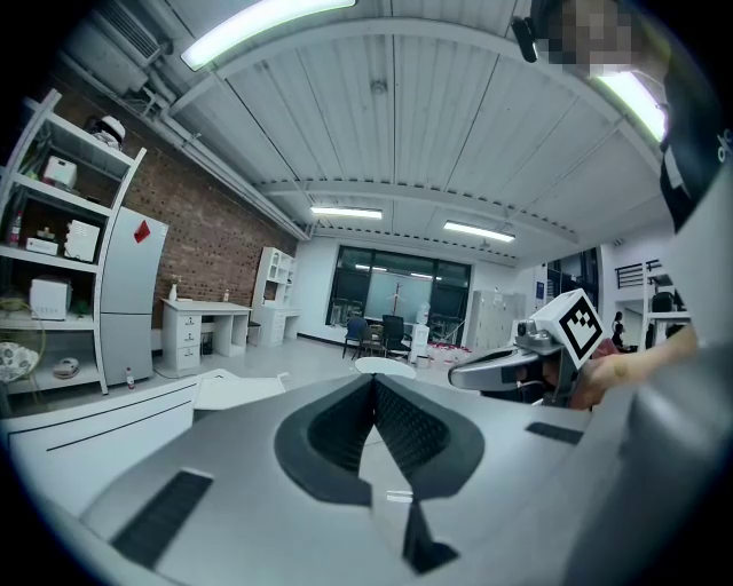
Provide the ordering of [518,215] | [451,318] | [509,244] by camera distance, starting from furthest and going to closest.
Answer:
1. [451,318]
2. [509,244]
3. [518,215]

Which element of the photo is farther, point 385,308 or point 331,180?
point 385,308

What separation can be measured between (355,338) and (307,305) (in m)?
1.590

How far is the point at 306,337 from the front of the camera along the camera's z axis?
4.122 meters

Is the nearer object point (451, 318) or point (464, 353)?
point (464, 353)

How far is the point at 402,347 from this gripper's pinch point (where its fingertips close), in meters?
3.391

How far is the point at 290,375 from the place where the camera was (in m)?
2.103

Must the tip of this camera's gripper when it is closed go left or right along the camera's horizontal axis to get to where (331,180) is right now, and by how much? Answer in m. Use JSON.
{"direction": "left", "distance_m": 0.596}

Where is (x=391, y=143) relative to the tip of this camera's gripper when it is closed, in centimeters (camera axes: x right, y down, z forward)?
(23.2, -170.2, 146.6)

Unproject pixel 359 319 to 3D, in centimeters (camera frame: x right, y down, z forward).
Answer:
(-22.2, 61.2, 361.8)

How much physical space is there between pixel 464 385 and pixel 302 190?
3036 mm

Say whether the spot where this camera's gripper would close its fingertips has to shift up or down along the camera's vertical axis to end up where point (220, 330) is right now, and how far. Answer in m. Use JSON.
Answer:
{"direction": "down", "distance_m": 0.534}

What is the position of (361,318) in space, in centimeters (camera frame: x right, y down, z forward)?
(-17.4, 59.1, 363.9)

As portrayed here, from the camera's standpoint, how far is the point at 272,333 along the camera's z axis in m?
2.957

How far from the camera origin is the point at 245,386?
0.399 metres

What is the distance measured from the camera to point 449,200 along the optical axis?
2.158 m

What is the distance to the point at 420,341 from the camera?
3.622 metres

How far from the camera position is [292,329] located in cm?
390.3

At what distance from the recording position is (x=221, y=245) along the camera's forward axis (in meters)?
2.201

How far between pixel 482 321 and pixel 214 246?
521.9 centimetres

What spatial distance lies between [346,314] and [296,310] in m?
1.271

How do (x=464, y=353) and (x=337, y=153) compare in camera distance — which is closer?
(x=337, y=153)

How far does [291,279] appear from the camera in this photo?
13.113 feet

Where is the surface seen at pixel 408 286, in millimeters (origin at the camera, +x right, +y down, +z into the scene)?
(999, -113, 4391)

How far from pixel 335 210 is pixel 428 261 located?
9.300 feet

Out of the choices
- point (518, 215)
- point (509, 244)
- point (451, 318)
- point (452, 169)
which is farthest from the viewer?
point (451, 318)

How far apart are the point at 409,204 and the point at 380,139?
1348 mm
